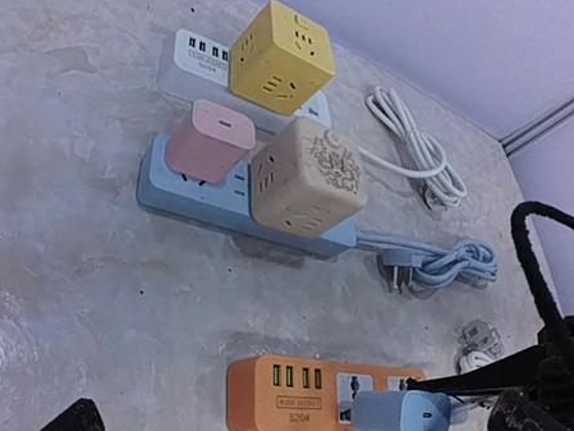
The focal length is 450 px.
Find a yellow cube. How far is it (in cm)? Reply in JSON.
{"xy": [281, 56], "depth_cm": 31.2}
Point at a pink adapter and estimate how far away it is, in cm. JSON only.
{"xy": [214, 137], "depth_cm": 25.5}
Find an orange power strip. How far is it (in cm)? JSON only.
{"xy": [279, 395], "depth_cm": 24.2}
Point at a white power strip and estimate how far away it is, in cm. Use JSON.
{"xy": [193, 69], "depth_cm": 33.1}
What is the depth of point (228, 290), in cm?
29.5
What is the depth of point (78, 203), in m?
0.256
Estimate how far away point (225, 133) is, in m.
0.260
